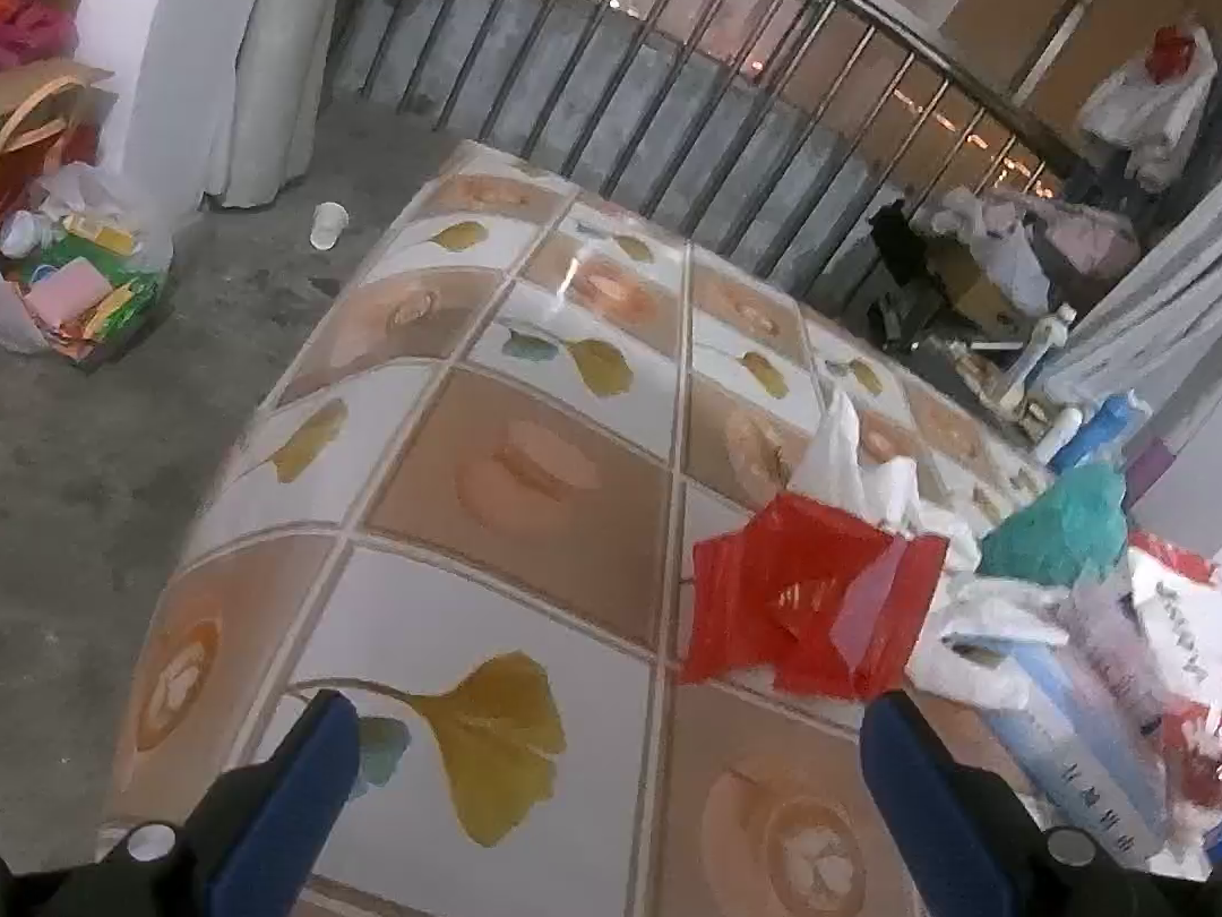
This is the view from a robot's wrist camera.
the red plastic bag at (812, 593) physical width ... 6.4 centimeters
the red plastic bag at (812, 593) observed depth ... 21.6 centimeters
